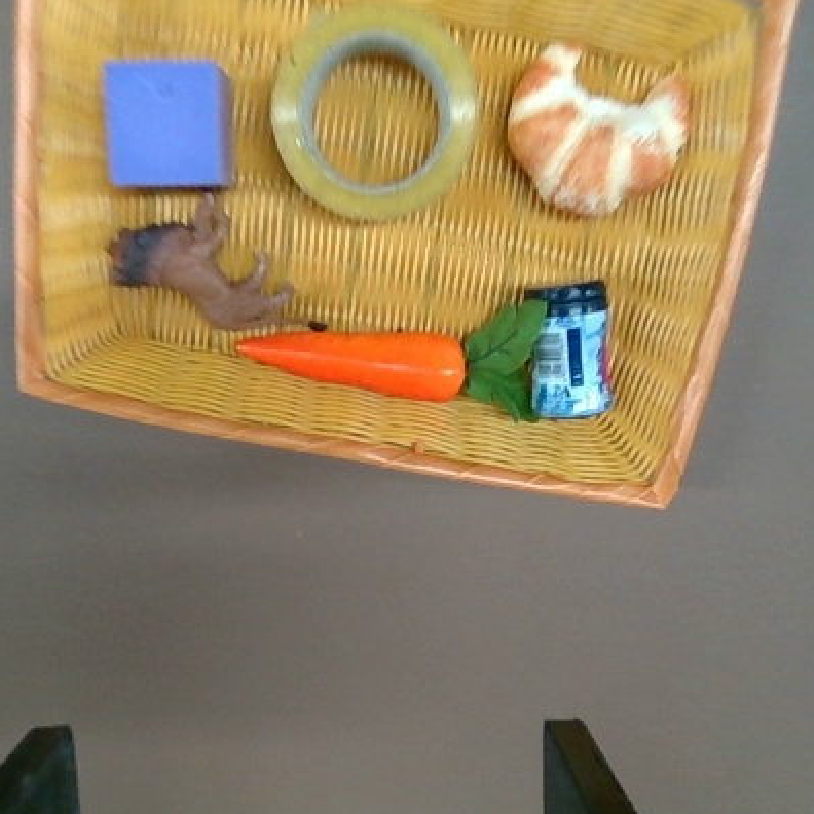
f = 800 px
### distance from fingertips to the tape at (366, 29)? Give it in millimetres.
386 millimetres

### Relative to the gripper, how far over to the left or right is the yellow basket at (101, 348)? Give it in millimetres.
150 millimetres left

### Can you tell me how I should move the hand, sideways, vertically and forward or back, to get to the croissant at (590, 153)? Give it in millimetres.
137 millimetres right, 186 millimetres up and 289 millimetres forward

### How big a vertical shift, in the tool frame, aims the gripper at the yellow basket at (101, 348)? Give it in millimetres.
81 millimetres up

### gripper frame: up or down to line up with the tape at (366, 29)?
up

